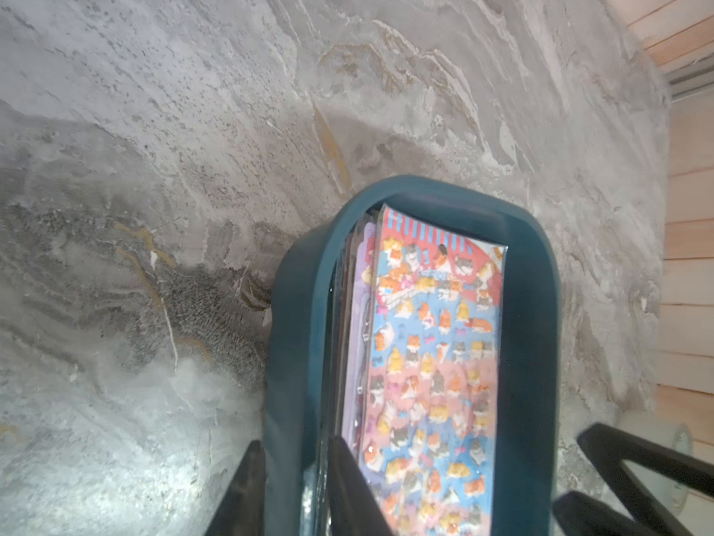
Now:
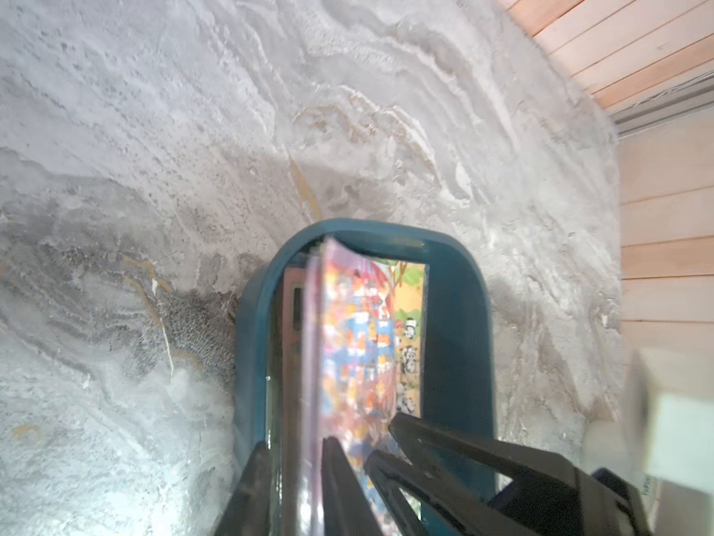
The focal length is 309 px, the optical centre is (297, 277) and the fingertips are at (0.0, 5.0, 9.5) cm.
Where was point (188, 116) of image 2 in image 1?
[191, 48]
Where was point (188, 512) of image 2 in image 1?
[197, 520]
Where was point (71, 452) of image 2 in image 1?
[57, 456]
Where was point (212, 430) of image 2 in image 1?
[223, 428]
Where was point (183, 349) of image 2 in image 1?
[189, 335]
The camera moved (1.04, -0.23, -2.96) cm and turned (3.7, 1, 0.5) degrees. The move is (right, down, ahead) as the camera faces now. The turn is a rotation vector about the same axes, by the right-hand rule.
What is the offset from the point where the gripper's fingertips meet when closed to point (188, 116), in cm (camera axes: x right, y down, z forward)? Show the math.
Same point in image 1: (191, 48)
Lens distortion: small
Corrected for the turn = (191, 48) rotated by (-3.7, -1, -0.5) degrees = (188, 77)
Disparity in y = 77 - 116 = -39 px
Pixels from centre = 77 - 277 = -200 px
Depth = (focal length × move down - pixels from centre × move ahead) / disparity = (309 × (-0.23) - (-200) × (-2.96)) / (-39) = (-71.07 - 592) / (-39) = -663.07 / (-39) = 17.0 cm
Right of the camera ≈ -6.0 cm
Down from the camera ≈ -8.3 cm
From the fingertips = (right, down, depth) - fingertips = (-6.0, -8.3, 17.0) - (0.0, 5.0, 9.5) = (-6.0, -13.3, 7.5) cm
Between the fingers? no
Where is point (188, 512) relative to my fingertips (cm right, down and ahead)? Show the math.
Same point in image 1: (197, 520)
Lens distortion: small
Corrected for the turn = (197, 520) rotated by (-3.7, -1, -0.5) degrees = (188, 557)
Disparity in y = 557 - 512 = 45 px
Pixels from centre = 557 - 277 = 280 px
Depth = (focal length × move down - pixels from centre × move ahead) / disparity = (309 × (-0.23) - 280 × (-2.96)) / 45 = (-71.07 - (-828.8)) / 45 = 757.73 / 45 = 16.8 cm
Right of the camera ≈ -5.9 cm
Down from the camera ≈ 12.0 cm
From the fingertips = (right, down, depth) - fingertips = (-5.9, 12.0, 16.8) - (0.0, 5.0, 9.5) = (-5.9, 7.0, 7.3) cm
Between the fingers? no
